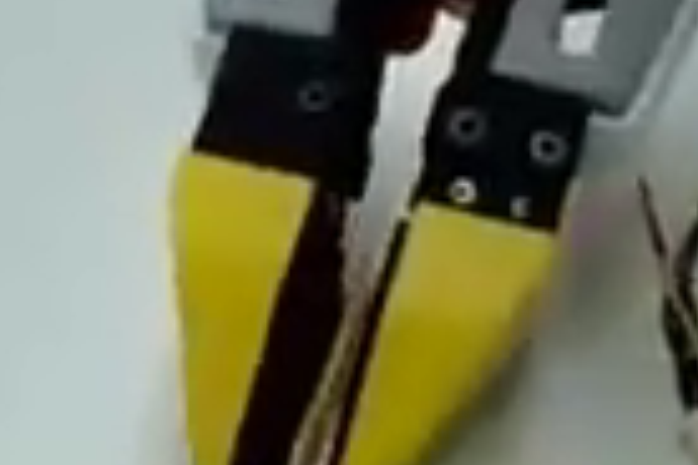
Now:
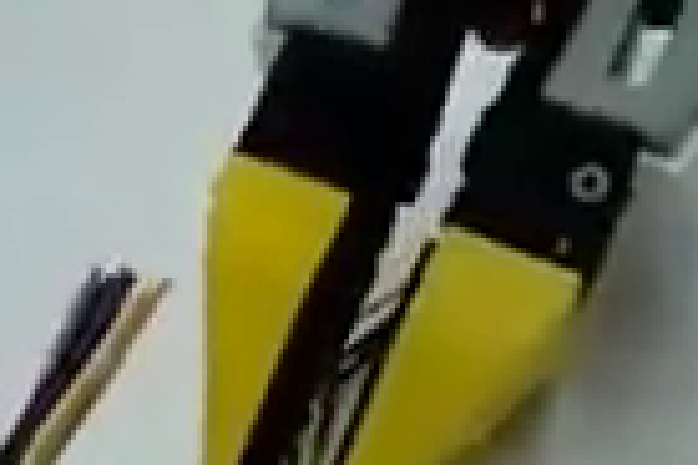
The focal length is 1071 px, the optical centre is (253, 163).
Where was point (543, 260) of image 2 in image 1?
moved
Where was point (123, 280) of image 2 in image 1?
hidden
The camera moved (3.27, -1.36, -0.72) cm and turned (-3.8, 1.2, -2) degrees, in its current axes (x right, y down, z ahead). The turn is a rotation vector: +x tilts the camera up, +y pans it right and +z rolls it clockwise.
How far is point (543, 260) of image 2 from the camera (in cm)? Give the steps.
Match in image 1: it moved, so can't triangulate
Depth by eye ≈ 14.1 cm
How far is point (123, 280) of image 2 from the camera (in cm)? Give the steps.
Match in image 1: hidden, so can't triangulate
Depth by eye ≈ 21.2 cm
